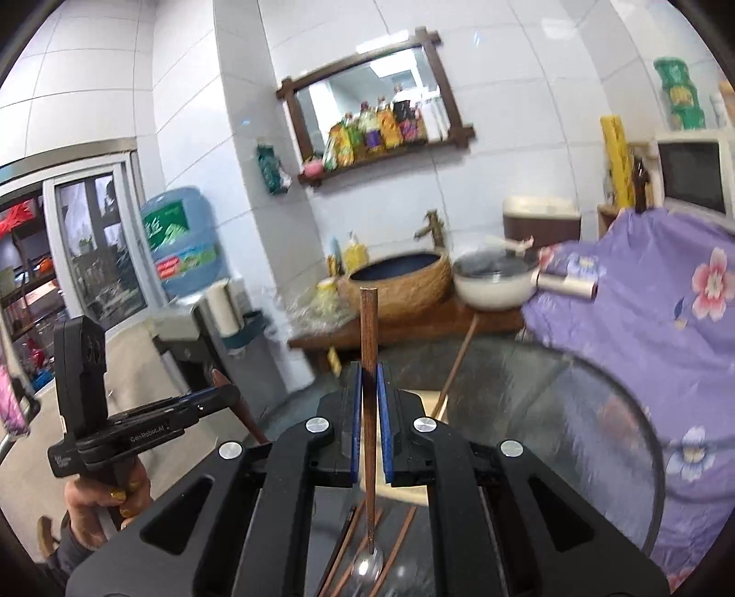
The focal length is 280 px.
In terms of distance to the camera, between point (499, 408) and point (283, 163) the larger belongs to point (283, 163).
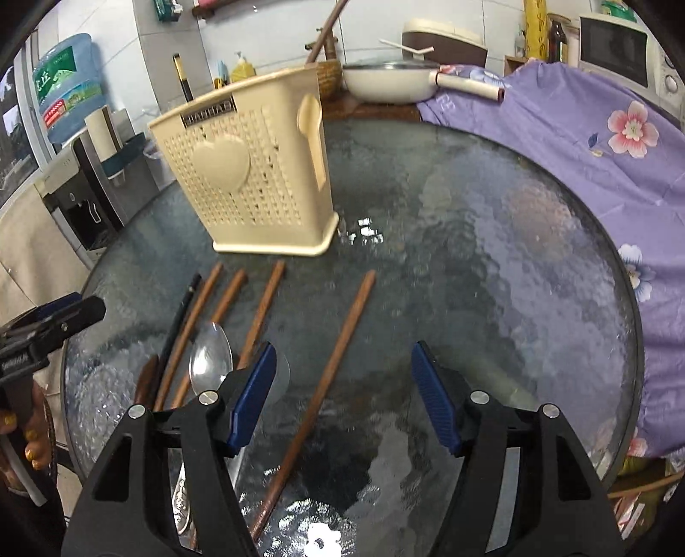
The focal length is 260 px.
In terms of distance to the camera, between point (237, 215) and point (284, 126) the larger belongs to point (237, 215).
